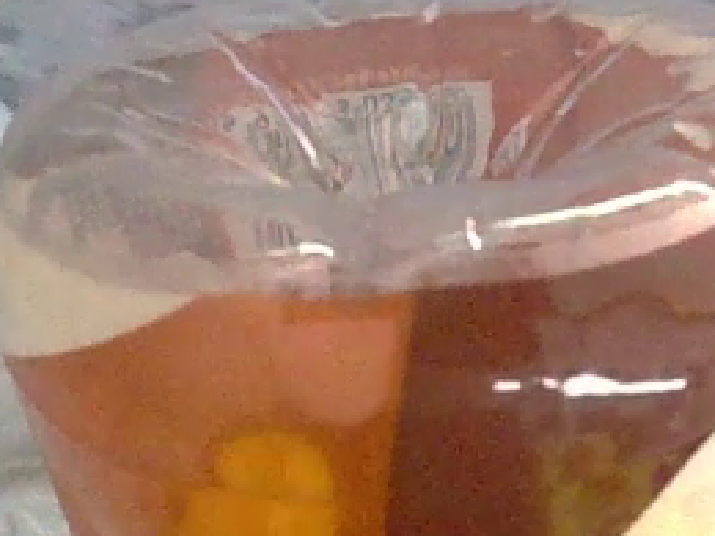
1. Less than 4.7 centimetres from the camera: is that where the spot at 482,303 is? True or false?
False
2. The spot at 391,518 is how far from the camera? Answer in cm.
5.9 centimetres
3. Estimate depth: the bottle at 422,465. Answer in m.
0.058 metres
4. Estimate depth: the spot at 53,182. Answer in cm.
7.3 centimetres
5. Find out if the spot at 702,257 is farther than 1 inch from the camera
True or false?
True
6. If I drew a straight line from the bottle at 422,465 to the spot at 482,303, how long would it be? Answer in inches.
0.4 inches
